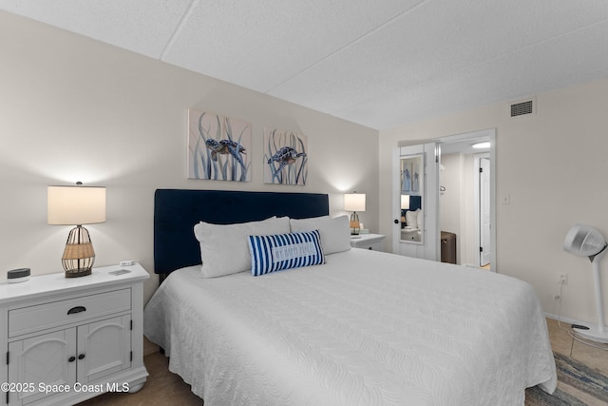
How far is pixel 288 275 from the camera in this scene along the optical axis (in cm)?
206

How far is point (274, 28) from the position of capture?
1.86 meters

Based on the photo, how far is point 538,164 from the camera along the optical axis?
9.75 feet

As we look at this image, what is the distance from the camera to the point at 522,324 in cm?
149

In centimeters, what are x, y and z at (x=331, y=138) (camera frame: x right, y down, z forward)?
(37, -87, 367)

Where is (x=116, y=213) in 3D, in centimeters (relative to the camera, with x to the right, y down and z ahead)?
(-144, 8, 209)

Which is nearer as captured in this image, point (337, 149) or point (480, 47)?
point (480, 47)

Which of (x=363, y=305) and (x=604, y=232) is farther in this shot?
(x=604, y=232)

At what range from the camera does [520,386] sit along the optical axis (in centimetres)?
137

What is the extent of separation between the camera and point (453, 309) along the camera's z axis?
1.42 meters

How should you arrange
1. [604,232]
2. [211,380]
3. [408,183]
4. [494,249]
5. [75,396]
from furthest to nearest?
[408,183], [494,249], [604,232], [75,396], [211,380]

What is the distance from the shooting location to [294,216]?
3.08m

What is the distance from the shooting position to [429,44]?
203 cm

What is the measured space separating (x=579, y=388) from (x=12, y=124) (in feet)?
13.2

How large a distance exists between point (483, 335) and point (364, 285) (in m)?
0.73

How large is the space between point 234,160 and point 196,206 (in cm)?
60

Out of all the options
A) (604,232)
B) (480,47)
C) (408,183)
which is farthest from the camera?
(408,183)

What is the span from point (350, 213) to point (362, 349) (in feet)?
9.70

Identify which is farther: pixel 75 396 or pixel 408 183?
pixel 408 183

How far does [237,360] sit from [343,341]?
468 millimetres

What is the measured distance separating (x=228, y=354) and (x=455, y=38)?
2.46 meters

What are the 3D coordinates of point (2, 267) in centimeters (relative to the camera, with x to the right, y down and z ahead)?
(-188, 40, 169)

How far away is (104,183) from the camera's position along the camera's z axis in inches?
80.2
